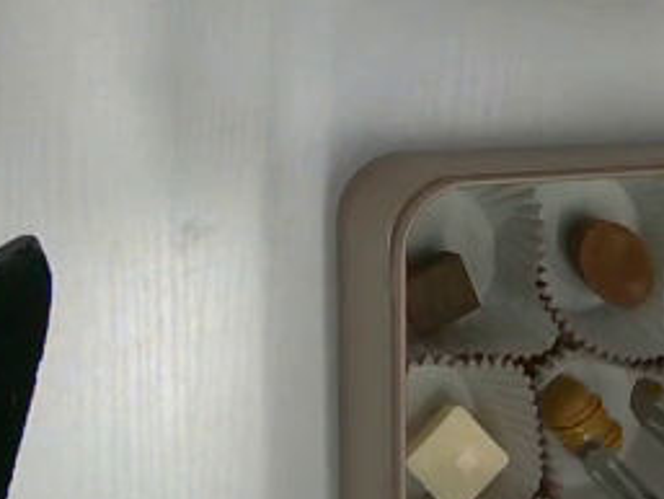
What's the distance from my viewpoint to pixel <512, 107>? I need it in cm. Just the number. 34
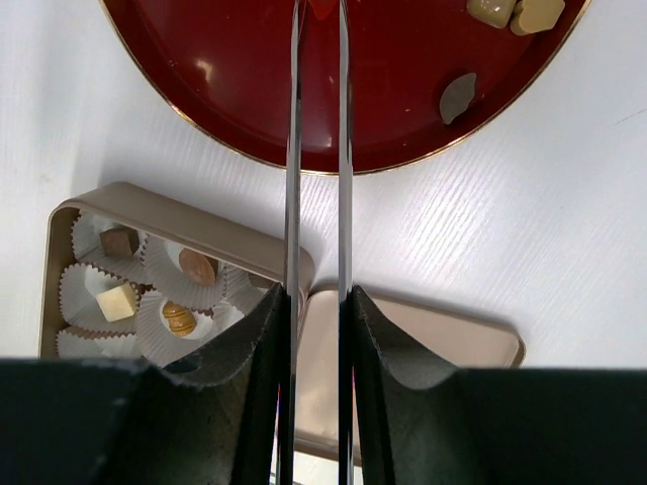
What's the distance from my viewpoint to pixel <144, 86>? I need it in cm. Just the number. 28
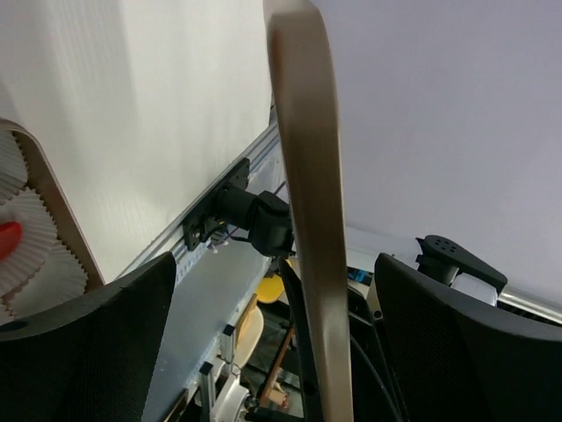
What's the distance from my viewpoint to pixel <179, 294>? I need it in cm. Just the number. 57
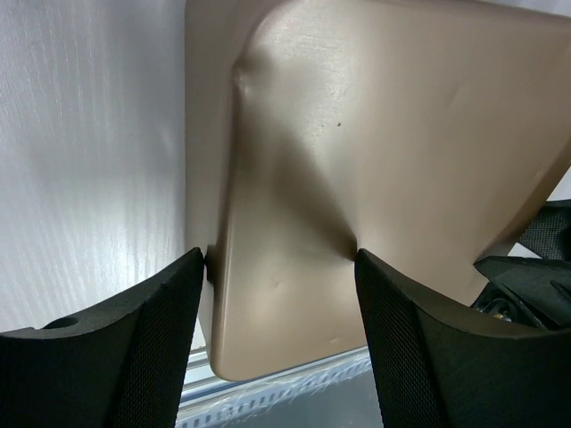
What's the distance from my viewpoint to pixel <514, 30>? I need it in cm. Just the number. 12
